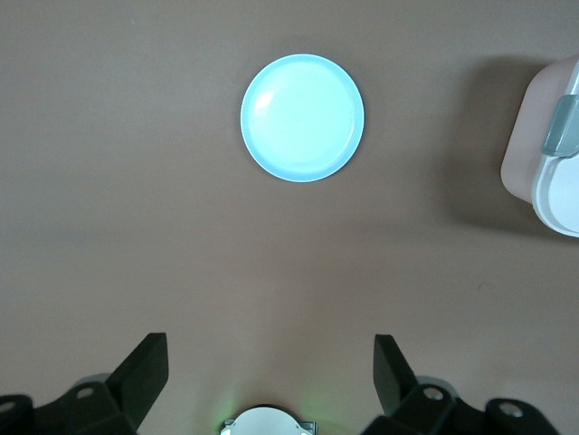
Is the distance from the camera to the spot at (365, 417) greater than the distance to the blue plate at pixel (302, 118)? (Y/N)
Y.
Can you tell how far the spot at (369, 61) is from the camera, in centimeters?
51.6 cm.
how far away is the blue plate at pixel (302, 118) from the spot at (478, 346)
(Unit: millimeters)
511 mm.
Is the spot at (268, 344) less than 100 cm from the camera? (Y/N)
Y.
